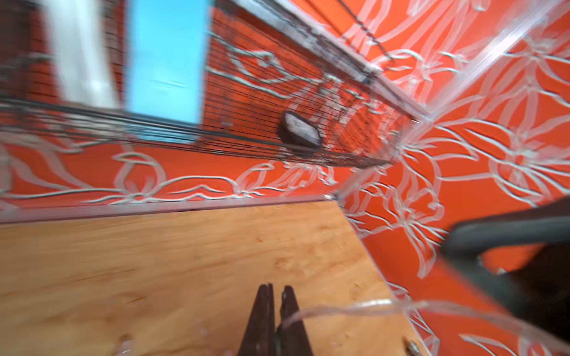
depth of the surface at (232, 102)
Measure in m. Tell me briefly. The depth of the surface at (232, 102) is 0.358 m.
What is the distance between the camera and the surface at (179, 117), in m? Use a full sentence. The surface at (179, 117) lies at roughly 0.170 m from the camera.
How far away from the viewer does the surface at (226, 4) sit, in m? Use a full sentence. Seen from the camera, the surface at (226, 4) lies at a depth of 0.235 m.
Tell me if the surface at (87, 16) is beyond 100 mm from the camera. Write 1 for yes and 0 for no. 1
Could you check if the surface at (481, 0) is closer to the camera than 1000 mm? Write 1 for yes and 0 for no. 1
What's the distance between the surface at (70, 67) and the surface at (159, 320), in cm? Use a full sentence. The actual distance between the surface at (70, 67) and the surface at (159, 320) is close to 34.0 cm.
